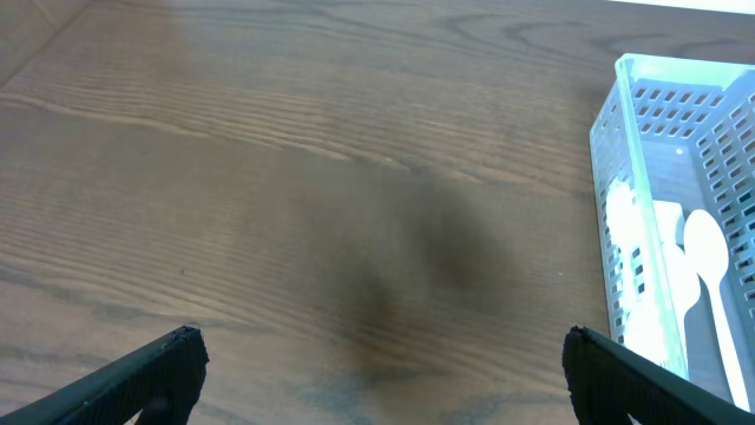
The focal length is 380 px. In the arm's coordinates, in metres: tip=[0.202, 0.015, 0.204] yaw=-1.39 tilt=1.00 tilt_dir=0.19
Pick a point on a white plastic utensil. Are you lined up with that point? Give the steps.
White plastic utensil: pixel (682, 276)
Spot straight below the gripper: (379, 410)
Error right in the image ~ 0.253 m
Error up in the image ~ 0.100 m
Image right, in the arm's axes = (cos(yaw), sin(yaw)) = (cos(-1.39), sin(-1.39)) = (0.180, -0.984)
Image up, in the arm's axes = (-sin(yaw), cos(yaw)) = (0.984, 0.180)
Move = error right * image right + error up * image up = 0.253 * (0.180, -0.984) + 0.100 * (0.984, 0.180) = (0.144, -0.231) m
Goal = tip + move = (0.202, 0.015) + (0.144, -0.231) = (0.346, -0.216) m
Length of the move = sqrt(0.144**2 + (-0.231)**2) = 0.272 m
Lined up (within 0.02 m)? 0.272 >= 0.02, so no
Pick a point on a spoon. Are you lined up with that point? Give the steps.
Spoon: pixel (706, 248)
Spot straight below the gripper: (379, 410)
Error right in the image ~ 0.278 m
Error up in the image ~ 0.123 m
Image right, in the arm's axes = (cos(yaw), sin(yaw)) = (cos(-1.39), sin(-1.39)) = (0.180, -0.984)
Image up, in the arm's axes = (-sin(yaw), cos(yaw)) = (0.984, 0.180)
Move = error right * image right + error up * image up = 0.278 * (0.180, -0.984) + 0.123 * (0.984, 0.180) = (0.171, -0.251) m
Goal = tip + move = (0.202, 0.015) + (0.171, -0.251) = (0.373, -0.236) m
Length of the move = sqrt(0.171**2 + (-0.251)**2) = 0.304 m
Lined up (within 0.02 m)? 0.304 >= 0.02, so no
